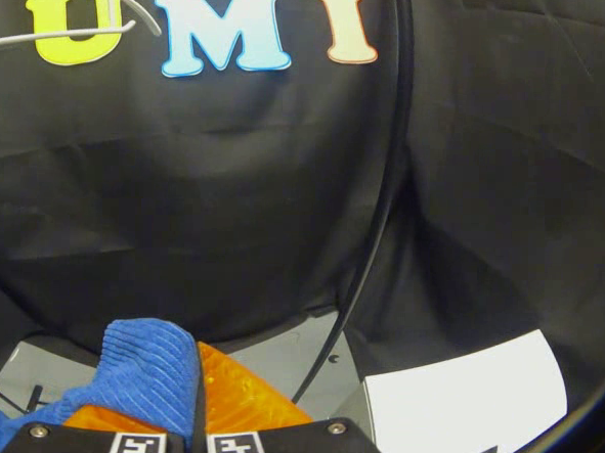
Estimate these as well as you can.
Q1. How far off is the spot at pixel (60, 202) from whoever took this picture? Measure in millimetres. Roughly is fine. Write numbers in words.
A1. seven hundred seventy-three millimetres

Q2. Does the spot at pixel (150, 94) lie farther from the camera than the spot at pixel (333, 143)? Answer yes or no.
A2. no

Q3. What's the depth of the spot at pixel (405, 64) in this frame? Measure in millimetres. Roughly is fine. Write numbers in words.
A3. two hundred ninety-six millimetres

